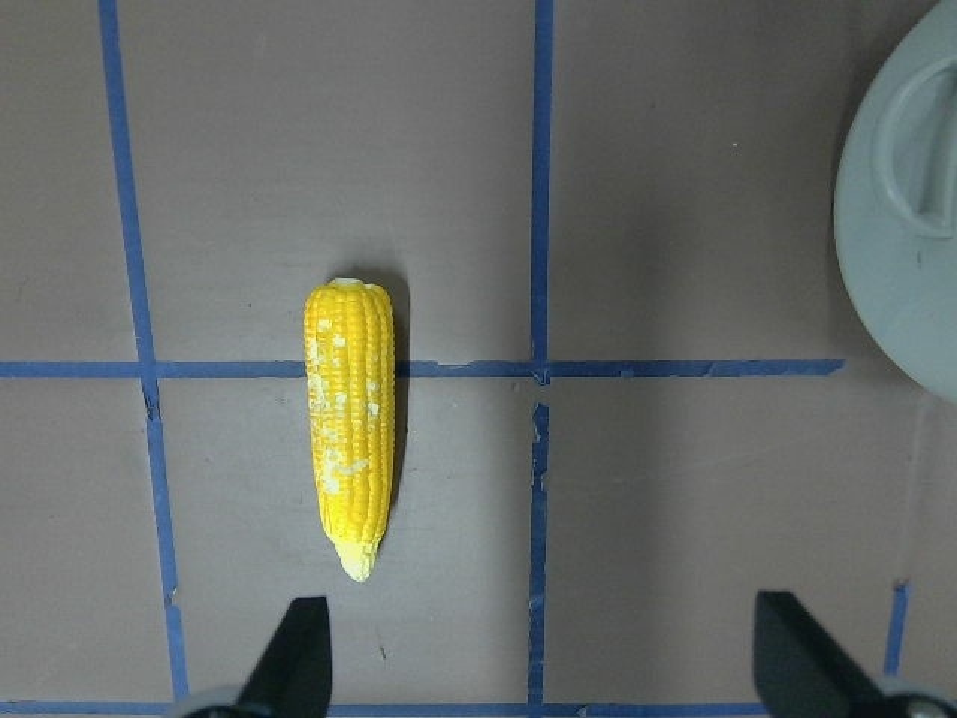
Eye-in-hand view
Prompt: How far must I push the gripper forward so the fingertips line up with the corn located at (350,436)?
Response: 23 cm

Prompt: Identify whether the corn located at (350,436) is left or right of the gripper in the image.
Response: left

